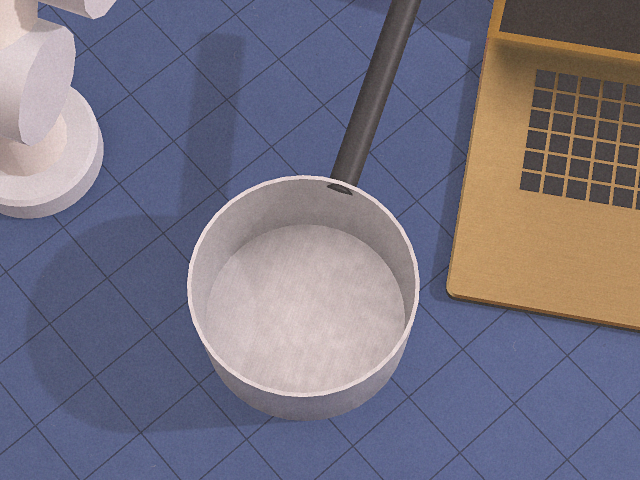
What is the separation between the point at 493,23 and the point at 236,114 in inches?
9.07

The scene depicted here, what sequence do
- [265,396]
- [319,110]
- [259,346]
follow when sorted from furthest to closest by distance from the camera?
1. [319,110]
2. [259,346]
3. [265,396]

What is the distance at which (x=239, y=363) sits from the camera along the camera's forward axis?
1014 millimetres

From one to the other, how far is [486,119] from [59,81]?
1.167ft

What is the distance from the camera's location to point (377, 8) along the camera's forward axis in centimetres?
112.5

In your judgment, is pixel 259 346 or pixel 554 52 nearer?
pixel 259 346

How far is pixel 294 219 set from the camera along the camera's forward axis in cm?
104.2

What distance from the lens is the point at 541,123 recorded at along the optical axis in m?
1.07

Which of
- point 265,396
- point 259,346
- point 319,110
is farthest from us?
point 319,110

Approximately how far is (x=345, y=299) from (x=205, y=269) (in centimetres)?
11.8

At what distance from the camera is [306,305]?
1.03 meters

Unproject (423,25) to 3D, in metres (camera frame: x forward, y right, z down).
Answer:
(1.119, 0.090, -0.186)

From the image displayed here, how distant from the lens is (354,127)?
0.97 metres

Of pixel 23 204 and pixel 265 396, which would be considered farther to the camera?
pixel 23 204

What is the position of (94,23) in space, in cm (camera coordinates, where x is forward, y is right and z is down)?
(112.2, -19.6, -18.8)

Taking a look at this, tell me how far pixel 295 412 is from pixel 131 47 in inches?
14.14

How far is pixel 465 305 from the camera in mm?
1033

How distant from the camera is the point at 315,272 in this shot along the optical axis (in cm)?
103.9

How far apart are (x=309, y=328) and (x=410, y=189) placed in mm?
146

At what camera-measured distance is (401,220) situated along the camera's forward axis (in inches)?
41.66

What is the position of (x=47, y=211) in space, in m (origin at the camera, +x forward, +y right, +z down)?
(1.049, -0.222, -0.023)

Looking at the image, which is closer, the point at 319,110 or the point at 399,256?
the point at 399,256

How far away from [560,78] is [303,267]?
27.2 cm
